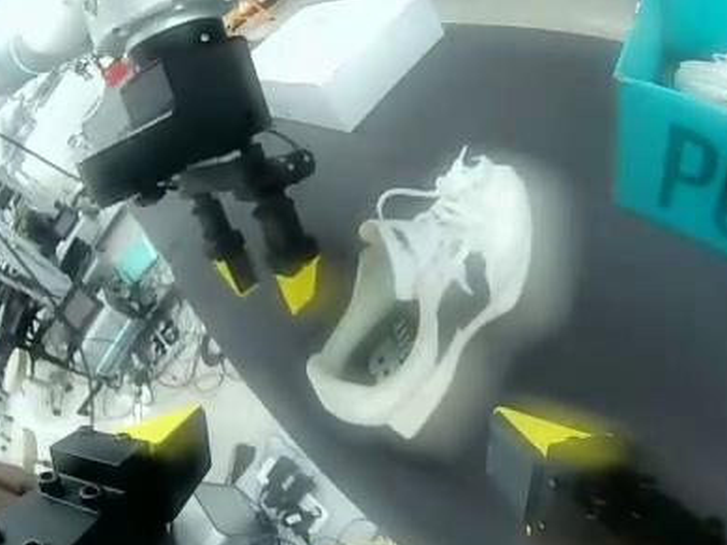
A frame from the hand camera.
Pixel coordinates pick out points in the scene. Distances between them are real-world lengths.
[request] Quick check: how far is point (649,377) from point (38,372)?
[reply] 3.808 metres
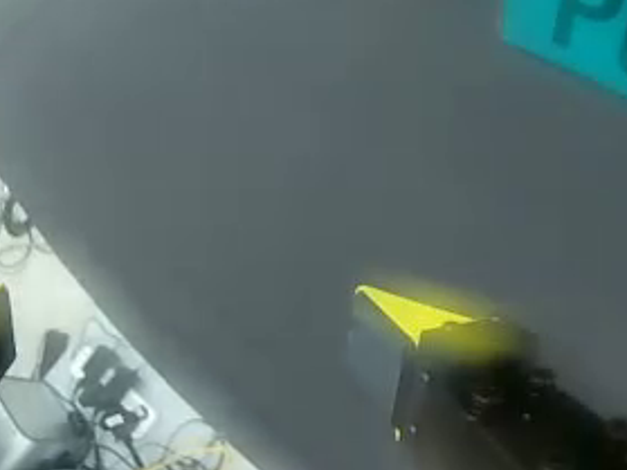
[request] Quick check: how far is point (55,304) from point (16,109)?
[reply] 0.964 metres
